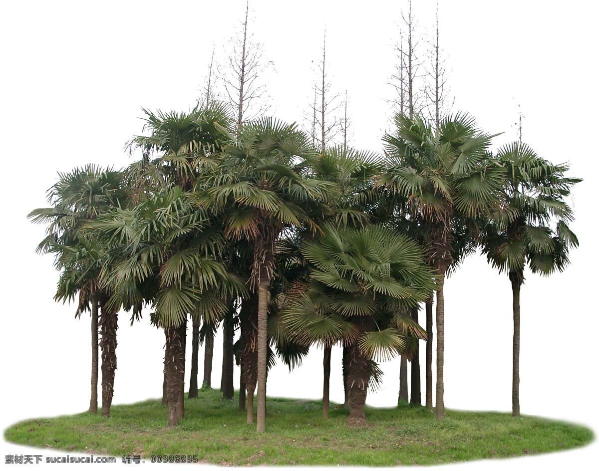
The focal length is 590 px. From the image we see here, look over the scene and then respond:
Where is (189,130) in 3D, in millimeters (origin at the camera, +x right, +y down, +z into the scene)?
(-3124, -2983, 16750)

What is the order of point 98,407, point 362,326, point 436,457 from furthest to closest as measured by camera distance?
1. point 98,407
2. point 362,326
3. point 436,457

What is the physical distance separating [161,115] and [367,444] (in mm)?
10334

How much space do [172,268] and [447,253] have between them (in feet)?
24.3

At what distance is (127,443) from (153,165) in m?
7.54

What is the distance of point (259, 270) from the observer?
49.5 feet

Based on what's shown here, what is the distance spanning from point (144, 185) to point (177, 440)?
7237mm

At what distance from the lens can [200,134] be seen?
16891mm

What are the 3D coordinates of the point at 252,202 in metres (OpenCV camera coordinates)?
(-1.14, -0.79, 14.21)

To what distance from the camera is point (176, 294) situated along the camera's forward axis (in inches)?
582

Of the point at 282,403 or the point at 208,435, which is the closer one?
the point at 208,435

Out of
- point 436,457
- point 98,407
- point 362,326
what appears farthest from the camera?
point 98,407

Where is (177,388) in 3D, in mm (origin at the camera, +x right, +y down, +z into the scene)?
(-3251, 4075, 15719)

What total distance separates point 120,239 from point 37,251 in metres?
5.00

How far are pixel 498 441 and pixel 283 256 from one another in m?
7.40

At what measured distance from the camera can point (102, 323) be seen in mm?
17422

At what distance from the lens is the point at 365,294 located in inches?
598

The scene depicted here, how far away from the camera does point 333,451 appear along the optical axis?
1278cm

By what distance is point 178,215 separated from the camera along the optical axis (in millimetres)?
14648

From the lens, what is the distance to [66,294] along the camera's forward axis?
17.0 metres

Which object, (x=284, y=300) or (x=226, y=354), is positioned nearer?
(x=284, y=300)

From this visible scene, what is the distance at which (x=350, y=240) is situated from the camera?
15367 mm
